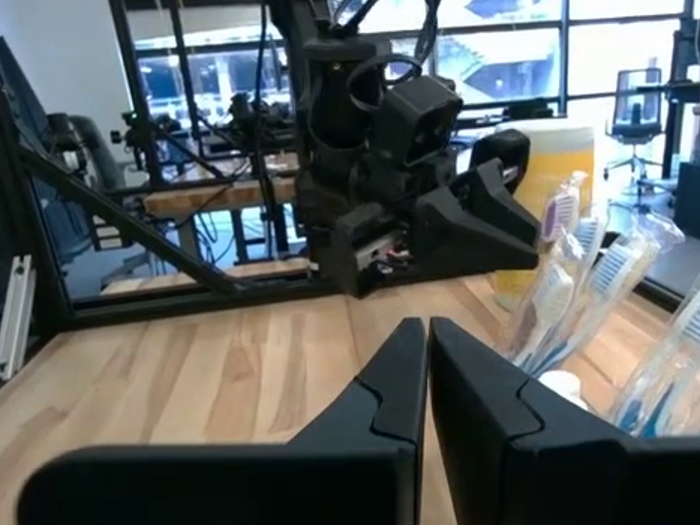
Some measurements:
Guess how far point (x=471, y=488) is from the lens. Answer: I'd say 7.2 cm.
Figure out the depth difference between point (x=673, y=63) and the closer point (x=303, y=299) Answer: Depth difference is 278.2 cm.
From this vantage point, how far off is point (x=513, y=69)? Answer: 436.9 cm from the camera.
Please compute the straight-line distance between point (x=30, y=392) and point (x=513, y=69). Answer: Close to 467.5 cm.
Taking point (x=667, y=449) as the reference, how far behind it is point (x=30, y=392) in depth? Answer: 47.7 cm, approximately.
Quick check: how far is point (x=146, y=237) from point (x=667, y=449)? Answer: It's about 64.7 cm.
